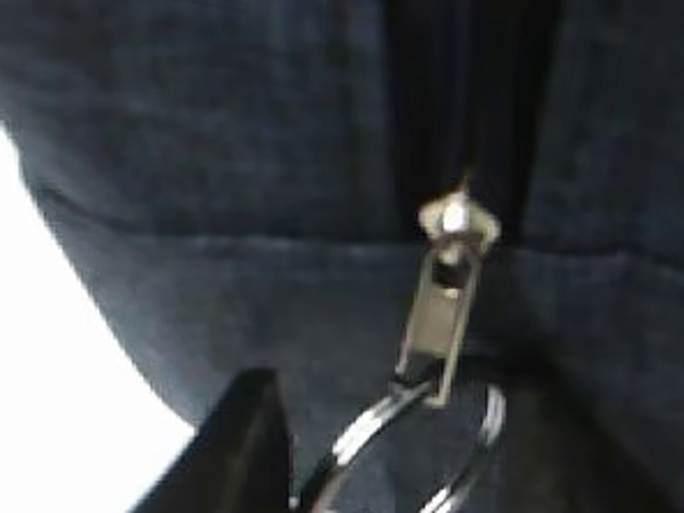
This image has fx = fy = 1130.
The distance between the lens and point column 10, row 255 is 24.0 cm.
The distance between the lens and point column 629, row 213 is 8.8 cm.
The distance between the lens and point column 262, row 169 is 10.0 cm.
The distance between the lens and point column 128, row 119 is 10.0 cm.
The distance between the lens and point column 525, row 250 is 9.8 cm.
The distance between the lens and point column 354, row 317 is 11.6 cm.
